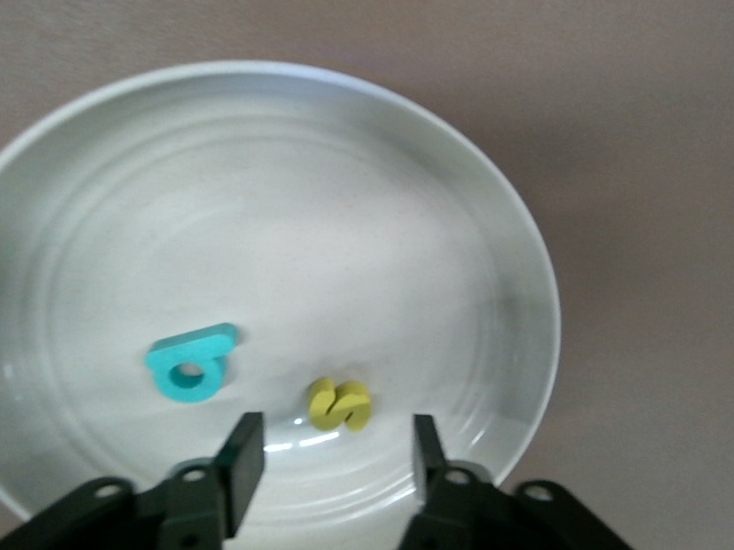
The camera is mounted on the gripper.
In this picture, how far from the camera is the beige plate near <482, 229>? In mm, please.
149 mm.
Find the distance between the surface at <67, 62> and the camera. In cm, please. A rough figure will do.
13 cm.
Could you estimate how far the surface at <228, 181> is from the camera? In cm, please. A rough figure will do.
14 cm.
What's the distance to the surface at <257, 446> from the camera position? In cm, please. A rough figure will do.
15 cm.
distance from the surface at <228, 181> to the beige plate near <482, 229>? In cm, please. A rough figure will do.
8 cm.
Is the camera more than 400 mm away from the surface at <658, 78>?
Nope.
